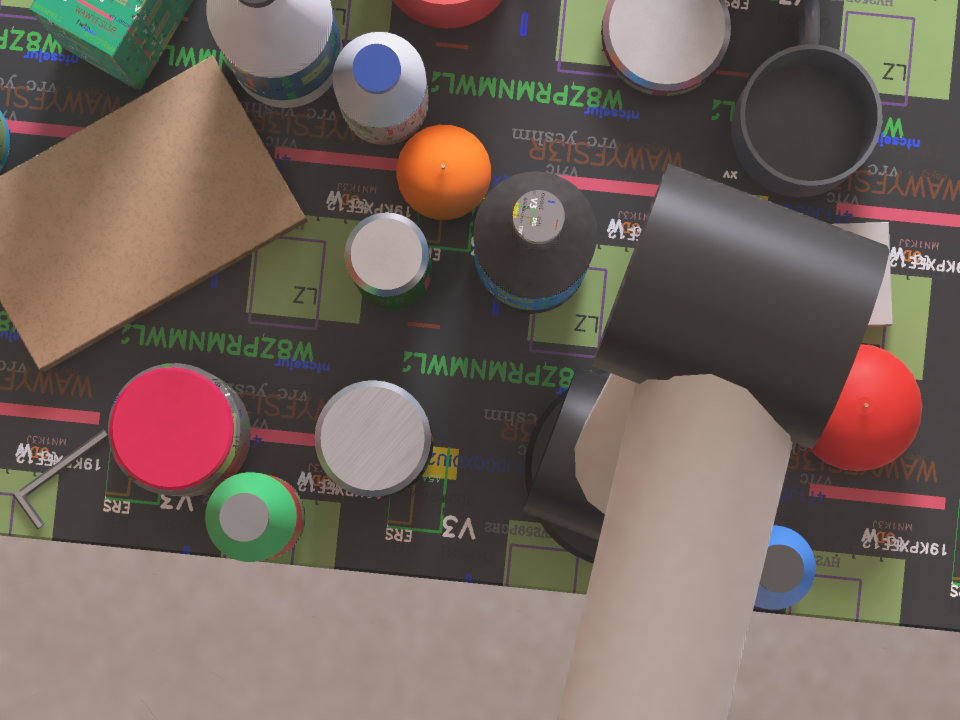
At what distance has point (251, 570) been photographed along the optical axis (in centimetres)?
310.0

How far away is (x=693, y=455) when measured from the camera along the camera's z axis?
1.463m

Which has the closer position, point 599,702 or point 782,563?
point 599,702

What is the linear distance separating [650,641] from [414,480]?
0.641 m

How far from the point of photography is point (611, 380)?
175.4cm

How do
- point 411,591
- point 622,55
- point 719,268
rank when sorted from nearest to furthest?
point 719,268 < point 622,55 < point 411,591

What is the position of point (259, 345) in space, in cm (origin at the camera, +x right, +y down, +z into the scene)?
(-14.7, -1.0, 218.4)

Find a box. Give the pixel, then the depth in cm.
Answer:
[135, 213], 216.2 cm

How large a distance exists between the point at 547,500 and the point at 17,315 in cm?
38.2

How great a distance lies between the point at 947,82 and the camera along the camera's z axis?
2.192 metres

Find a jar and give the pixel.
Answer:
[178, 430]

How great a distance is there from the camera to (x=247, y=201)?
216.2cm

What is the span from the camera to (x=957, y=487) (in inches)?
85.77

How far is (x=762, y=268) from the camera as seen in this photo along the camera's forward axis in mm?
1448

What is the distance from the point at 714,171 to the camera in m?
2.189

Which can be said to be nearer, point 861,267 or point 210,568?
point 861,267

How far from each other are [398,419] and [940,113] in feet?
1.414

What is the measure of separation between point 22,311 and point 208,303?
0.406 ft

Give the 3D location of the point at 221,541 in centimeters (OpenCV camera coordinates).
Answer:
(-16.2, 11.4, 204.3)
